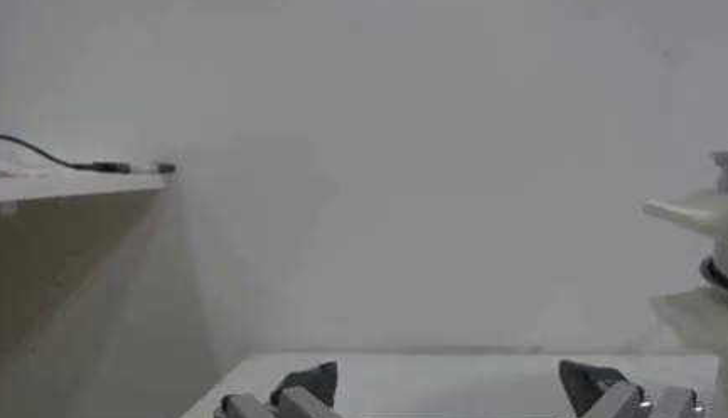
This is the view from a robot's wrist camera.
real distance pixel <177, 101> to pixel <39, 164>: 17.9 cm.
pixel <39, 164> depth value: 67.9 cm.
pixel <186, 154> z-depth: 65.8 cm.
